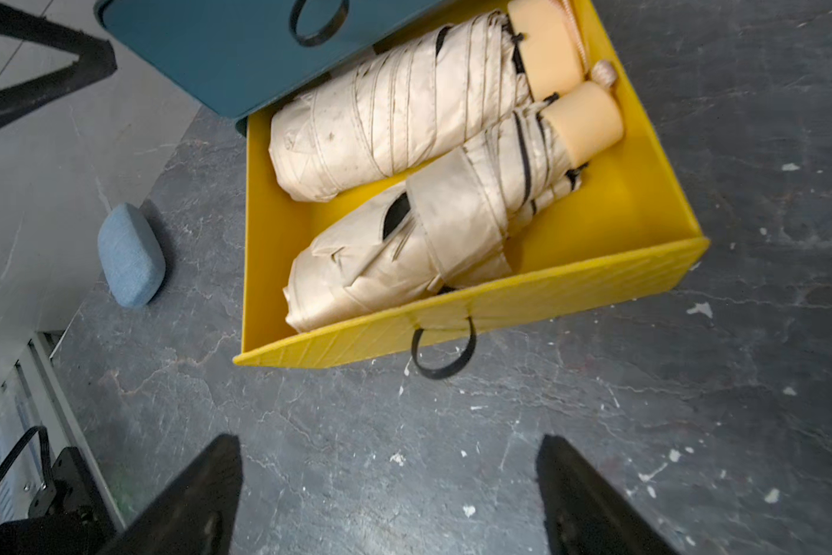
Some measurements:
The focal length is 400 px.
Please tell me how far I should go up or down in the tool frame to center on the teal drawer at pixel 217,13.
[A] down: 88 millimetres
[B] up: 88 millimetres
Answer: B
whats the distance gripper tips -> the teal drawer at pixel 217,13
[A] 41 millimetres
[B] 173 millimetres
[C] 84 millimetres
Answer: B
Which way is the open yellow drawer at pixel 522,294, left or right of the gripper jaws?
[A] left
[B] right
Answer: B
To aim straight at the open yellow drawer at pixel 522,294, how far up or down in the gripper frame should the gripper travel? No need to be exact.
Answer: up: 2 millimetres
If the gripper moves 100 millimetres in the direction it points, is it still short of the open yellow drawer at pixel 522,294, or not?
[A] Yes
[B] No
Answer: B
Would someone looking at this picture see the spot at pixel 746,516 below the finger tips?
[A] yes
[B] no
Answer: A
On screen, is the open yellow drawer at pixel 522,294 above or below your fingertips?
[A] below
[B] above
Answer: B
